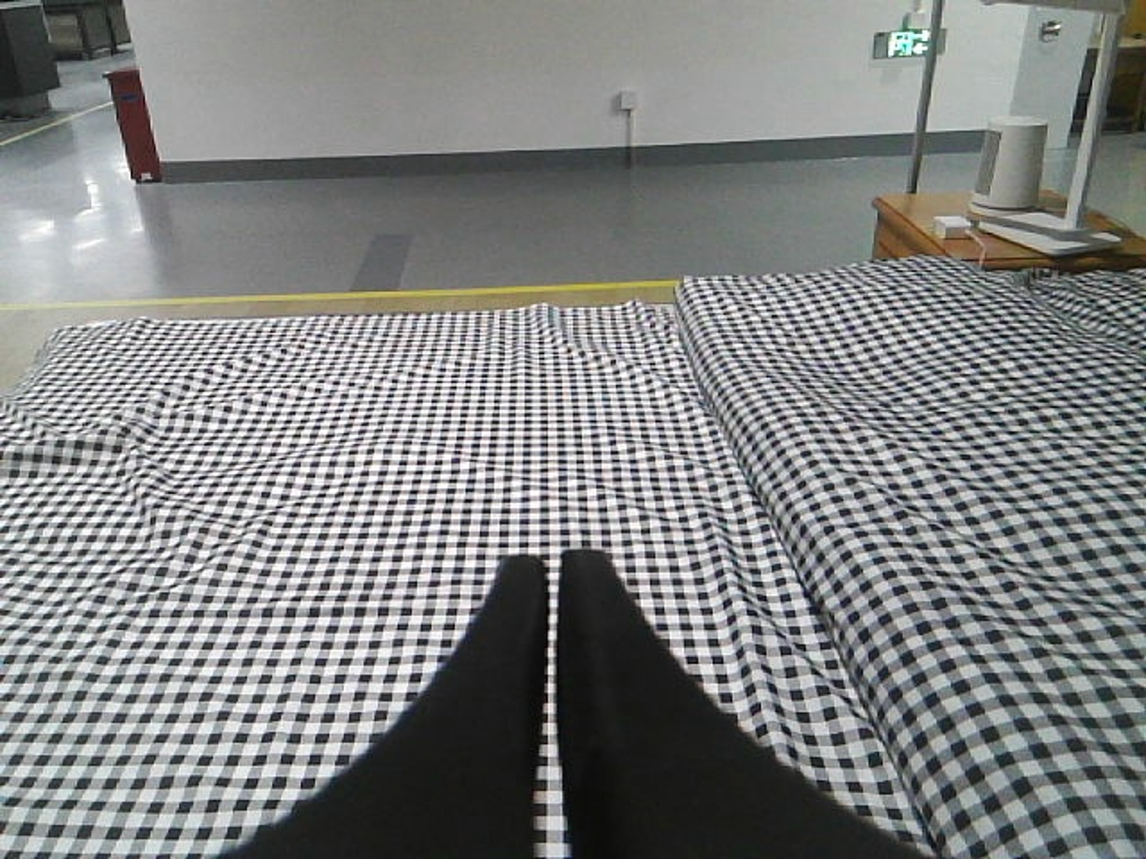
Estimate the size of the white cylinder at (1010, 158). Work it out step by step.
Actual span ≈ 18.2 cm
Opposite edges: (1004, 208), (1017, 116)
Apparent span = sqrt((1017 - 1004)^2 + (208 - 116)^2) = 93 px
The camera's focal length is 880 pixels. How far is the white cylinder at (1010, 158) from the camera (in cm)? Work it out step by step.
Distance = focal length * actual span / apparent span = 880 * 18.2 / 93 = 172.2 cm
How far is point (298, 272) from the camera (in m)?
3.314
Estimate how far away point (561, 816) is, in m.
0.604
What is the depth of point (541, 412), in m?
1.149
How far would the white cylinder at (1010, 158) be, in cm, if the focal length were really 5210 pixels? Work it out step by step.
Distance = focal length * actual span / apparent span = 5210 * 18.2 / 93 = 1019.6 cm
